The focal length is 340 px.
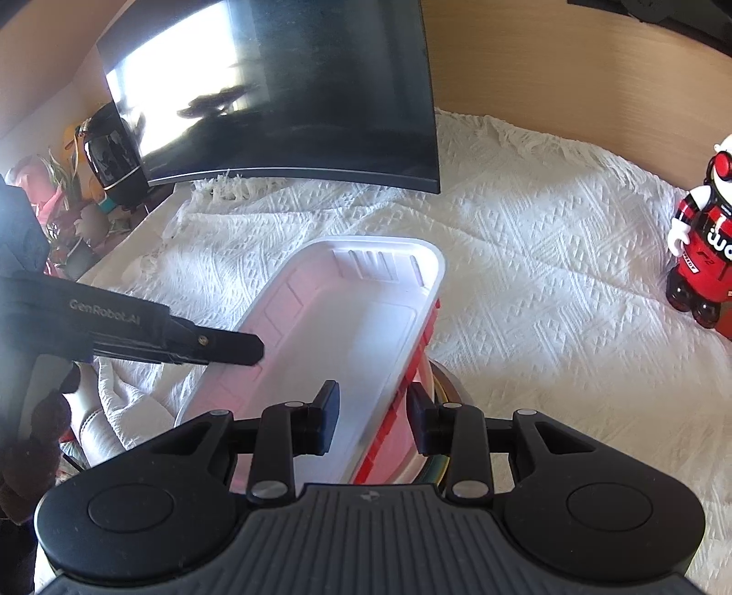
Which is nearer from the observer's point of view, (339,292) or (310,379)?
(310,379)

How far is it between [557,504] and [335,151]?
1.386ft

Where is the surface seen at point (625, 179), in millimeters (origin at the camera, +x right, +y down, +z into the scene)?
(317, -159, 315)

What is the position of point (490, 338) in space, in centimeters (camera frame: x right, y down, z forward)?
(12.2, 3.0, 33.4)

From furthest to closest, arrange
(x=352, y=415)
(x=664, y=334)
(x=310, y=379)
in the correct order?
(x=664, y=334) > (x=310, y=379) > (x=352, y=415)

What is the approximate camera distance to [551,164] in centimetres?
35.9

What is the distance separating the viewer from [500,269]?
364mm

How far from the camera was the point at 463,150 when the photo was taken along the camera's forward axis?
40.1 cm

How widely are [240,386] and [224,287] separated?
12.28 inches

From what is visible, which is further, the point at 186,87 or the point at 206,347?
the point at 186,87

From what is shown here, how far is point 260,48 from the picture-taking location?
31.4 cm

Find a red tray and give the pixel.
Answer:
[414,366]

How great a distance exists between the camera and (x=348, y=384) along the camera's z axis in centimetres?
16.3

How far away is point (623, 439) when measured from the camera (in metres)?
0.233

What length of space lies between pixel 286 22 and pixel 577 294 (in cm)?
44.8

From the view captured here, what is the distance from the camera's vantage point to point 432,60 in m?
0.364

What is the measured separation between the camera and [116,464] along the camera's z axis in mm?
52

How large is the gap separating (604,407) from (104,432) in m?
0.554
